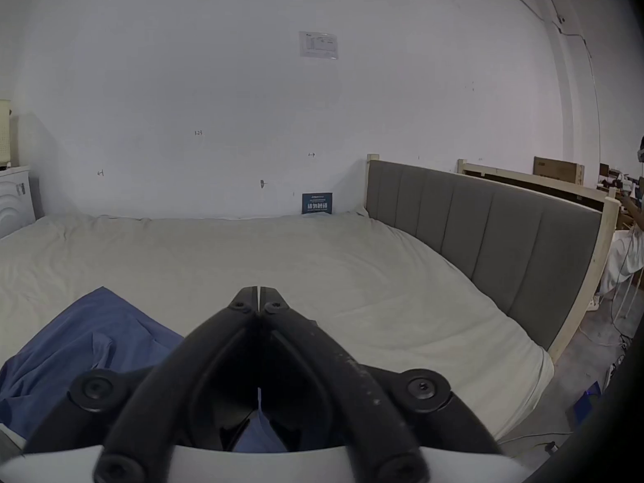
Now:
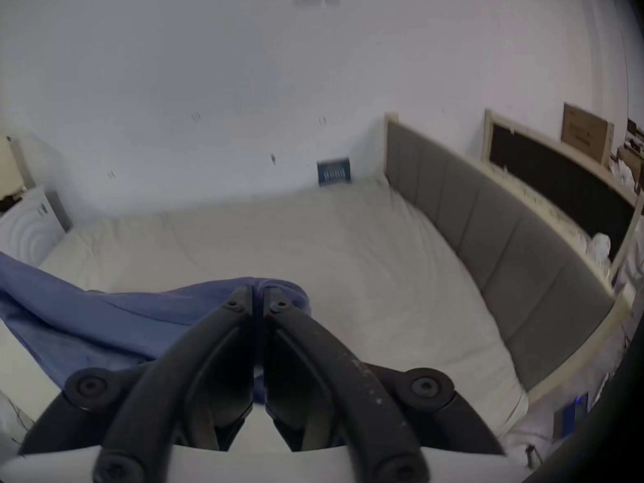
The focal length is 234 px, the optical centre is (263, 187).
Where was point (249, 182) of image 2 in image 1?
[235, 203]
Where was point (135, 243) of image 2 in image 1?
[111, 236]
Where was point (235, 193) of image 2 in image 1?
[219, 212]
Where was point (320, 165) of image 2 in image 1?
[305, 195]
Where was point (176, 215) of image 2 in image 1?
[157, 221]
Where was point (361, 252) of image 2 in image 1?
[346, 258]
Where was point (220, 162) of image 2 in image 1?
[211, 179]
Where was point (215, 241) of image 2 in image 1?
[198, 243]
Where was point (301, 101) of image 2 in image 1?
[295, 134]
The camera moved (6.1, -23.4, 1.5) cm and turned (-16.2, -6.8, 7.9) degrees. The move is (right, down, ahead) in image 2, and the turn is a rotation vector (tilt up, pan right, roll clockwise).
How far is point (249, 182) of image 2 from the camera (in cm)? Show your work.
In image 1: (235, 203)
Lens distortion: small
Without the rotation = (235, 203) rotated by (16.2, 6.8, -7.9) degrees = (261, 138)
Disparity in y = 138 − 182 = -44 px
Pixels from centre = 138 − 187 = -49 px
Depth = (focal length × move down − pixels from centre × move ahead) / disparity = (234 × (-23.4) − (-49) × 1.5) / (-44) = (-5475.6 − (-73.5)) / (-44) = -5402.1 / (-44) = 122.8 cm
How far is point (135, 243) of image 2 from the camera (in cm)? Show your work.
In image 1: (111, 236)
Lens distortion: too large to triangulate
Estimated depth ≈ 99.4 cm
